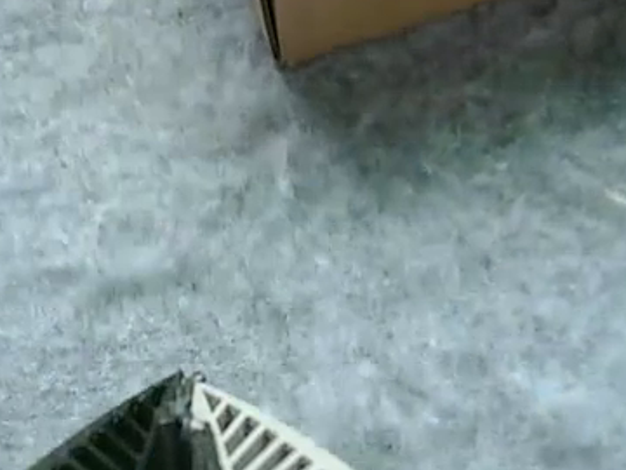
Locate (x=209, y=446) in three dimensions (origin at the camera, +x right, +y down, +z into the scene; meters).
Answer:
(-0.015, 0.030, 0.111)

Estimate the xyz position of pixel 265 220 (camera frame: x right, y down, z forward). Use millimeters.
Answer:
(-9, -3, 152)

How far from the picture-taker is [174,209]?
15.4 centimetres

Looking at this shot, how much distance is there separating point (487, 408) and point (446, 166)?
46 millimetres

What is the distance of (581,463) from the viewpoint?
0.138 metres

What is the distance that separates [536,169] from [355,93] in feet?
0.123

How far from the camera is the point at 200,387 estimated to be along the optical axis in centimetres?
12.2

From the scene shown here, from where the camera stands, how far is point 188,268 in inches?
5.90

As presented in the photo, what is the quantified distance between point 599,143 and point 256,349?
0.075m

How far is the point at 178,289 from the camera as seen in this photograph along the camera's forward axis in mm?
149

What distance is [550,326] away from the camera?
0.145m

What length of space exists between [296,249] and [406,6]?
0.166ft

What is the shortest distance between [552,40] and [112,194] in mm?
91

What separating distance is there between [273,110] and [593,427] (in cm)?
8.3

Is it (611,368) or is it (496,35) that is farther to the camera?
(496,35)

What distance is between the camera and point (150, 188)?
155 mm

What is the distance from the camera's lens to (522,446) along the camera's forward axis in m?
0.139

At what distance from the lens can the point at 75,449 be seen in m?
0.105

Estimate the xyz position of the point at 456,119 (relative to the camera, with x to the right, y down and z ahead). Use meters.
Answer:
(0.027, -0.022, 0.157)
